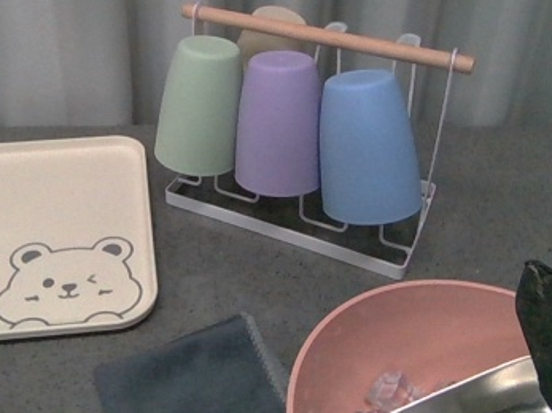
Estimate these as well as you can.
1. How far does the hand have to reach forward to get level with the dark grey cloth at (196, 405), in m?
0.193
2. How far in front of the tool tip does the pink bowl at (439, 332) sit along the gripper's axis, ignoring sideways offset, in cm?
20.1
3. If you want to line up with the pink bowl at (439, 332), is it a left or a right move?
right
